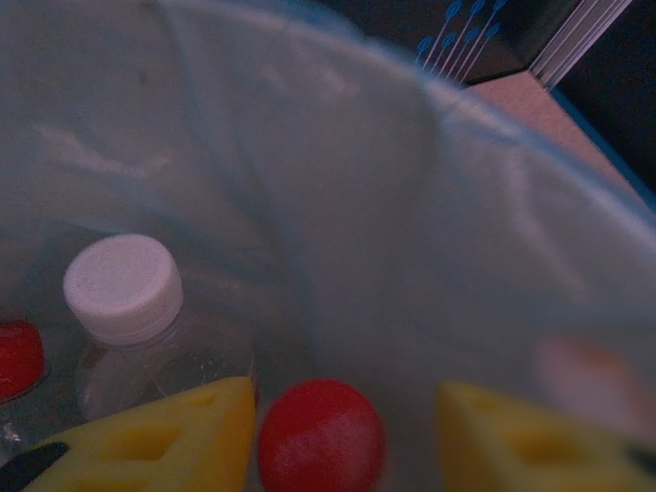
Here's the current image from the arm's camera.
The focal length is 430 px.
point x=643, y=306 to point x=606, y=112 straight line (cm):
63.2
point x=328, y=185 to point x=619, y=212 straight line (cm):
7.8
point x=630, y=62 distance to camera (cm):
55.4
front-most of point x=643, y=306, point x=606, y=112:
point x=643, y=306
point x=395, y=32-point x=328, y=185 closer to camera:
point x=328, y=185
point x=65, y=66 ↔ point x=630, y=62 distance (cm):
68.3
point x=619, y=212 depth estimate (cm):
9.5
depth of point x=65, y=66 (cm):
9.1
